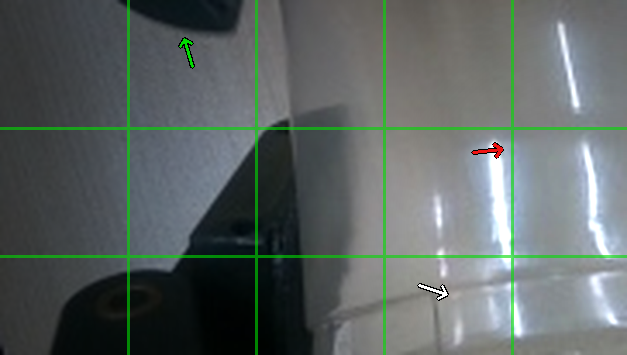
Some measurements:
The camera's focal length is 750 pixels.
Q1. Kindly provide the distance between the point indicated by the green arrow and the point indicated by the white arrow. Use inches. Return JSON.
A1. {"value_in": 6.5}

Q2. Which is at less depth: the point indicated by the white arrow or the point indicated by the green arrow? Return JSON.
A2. {"value": "point indicated by the white arrow"}

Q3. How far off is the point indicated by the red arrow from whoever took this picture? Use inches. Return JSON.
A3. {"value_in": 2.4}

